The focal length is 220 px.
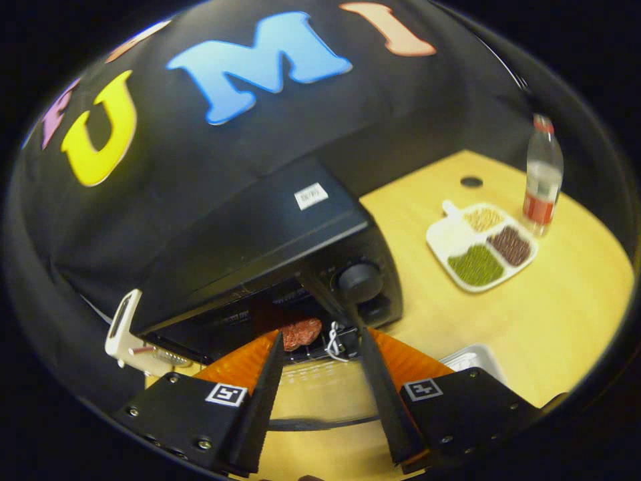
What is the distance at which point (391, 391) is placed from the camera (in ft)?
0.206

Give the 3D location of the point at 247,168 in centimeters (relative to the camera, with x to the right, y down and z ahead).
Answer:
(-14.6, -16.4, 38.9)

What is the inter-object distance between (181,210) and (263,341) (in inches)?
16.53

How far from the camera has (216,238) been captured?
23.9cm

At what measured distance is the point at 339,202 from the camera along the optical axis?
179 mm

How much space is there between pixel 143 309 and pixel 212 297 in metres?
0.171

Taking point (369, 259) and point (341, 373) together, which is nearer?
point (369, 259)

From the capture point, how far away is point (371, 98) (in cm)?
34.6

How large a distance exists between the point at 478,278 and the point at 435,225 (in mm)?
127

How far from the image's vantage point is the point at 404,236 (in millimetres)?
355

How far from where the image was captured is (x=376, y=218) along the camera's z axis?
0.424 meters

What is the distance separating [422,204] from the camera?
39.0cm

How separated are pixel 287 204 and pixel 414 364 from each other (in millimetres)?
194

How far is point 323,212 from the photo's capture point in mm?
175

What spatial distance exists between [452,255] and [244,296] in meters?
0.278

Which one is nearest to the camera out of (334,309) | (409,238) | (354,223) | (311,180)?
(354,223)

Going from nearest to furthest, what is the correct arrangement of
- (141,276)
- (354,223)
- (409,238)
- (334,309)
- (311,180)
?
1. (354,223)
2. (334,309)
3. (311,180)
4. (409,238)
5. (141,276)

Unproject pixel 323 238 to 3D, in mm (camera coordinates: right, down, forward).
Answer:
(2, -2, 151)

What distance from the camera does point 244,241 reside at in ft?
0.650

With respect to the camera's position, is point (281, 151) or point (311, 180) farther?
point (281, 151)

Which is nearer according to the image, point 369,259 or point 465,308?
point 369,259

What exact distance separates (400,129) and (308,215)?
38.4 centimetres

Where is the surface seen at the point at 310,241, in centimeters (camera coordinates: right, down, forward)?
(-0.7, 0.1, 15.4)
